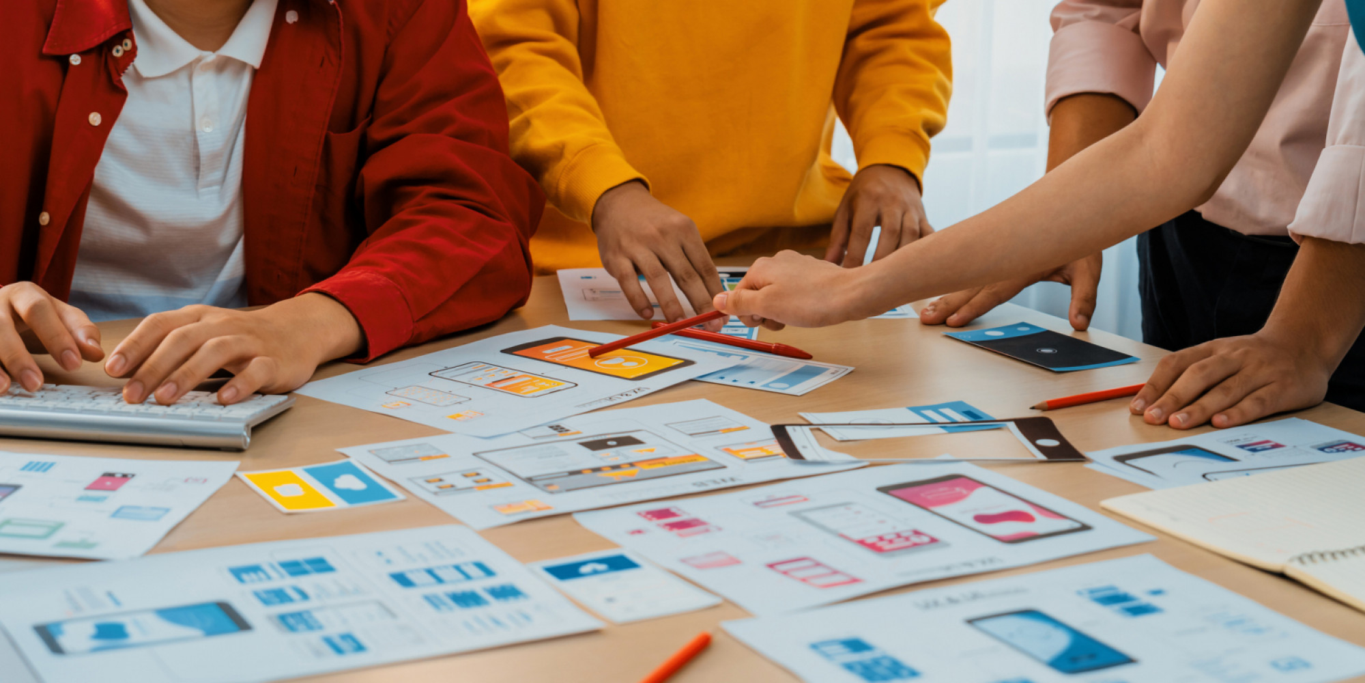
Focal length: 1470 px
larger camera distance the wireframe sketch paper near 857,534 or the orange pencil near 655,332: The orange pencil.
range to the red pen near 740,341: 4.0 ft.
